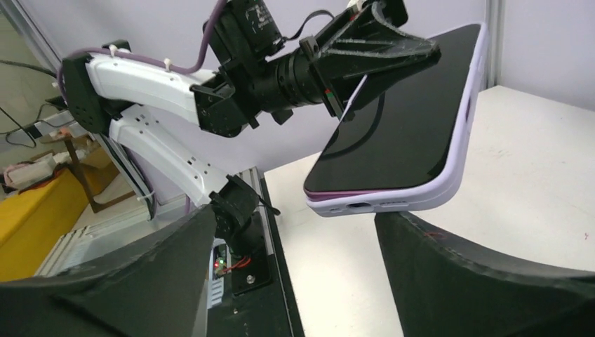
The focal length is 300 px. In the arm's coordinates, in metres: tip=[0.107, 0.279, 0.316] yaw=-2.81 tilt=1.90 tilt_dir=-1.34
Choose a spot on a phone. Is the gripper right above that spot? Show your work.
Phone: pixel (389, 165)
Going straight down, the gripper lands: below the image
Offset right in the image ~ 0.048 m
Offset up in the image ~ -0.003 m
Image right, in the arm's axes = (cos(yaw), sin(yaw)) = (cos(-2.81), sin(-2.81)) = (-0.946, -0.326)
Image up, in the arm's axes = (-sin(yaw), cos(yaw)) = (0.326, -0.946)
Move = offset right * image right + offset up * image up = 0.048 * (-0.946, -0.326) + (-0.003) * (0.326, -0.946) = (-0.046, -0.013) m
New position = tip + move = (0.107, 0.279) + (-0.046, -0.013) = (0.061, 0.266) m
Length of the move = sqrt((-0.046)**2 + (-0.013)**2) = 0.048 m
Lined up (within 0.02 m)? 0.048 >= 0.02, so no
